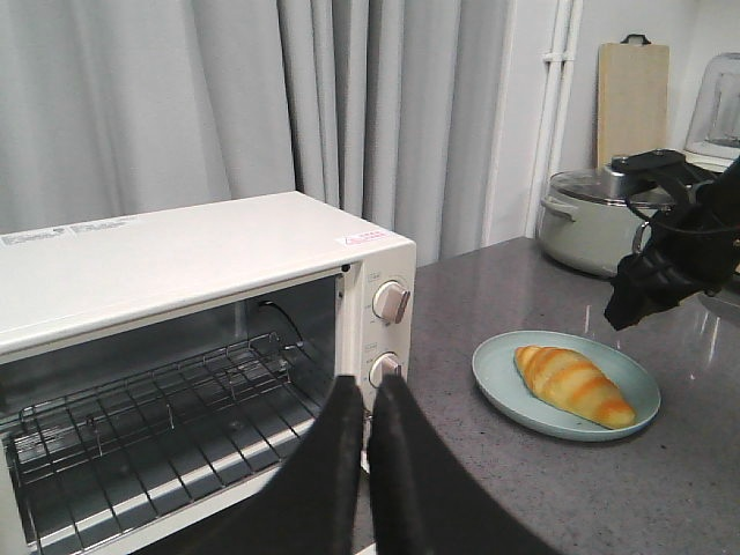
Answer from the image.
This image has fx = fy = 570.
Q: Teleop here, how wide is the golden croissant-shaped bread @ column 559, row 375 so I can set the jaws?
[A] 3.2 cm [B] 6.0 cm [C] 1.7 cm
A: [B] 6.0 cm
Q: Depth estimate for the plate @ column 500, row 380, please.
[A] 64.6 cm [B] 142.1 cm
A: [A] 64.6 cm
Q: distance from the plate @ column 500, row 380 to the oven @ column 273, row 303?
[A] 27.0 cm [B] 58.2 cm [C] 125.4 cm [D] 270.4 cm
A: [A] 27.0 cm
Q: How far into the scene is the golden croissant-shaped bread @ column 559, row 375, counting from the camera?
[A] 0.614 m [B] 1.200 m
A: [A] 0.614 m
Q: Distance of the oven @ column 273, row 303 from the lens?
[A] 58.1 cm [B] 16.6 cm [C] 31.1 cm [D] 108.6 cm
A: [A] 58.1 cm
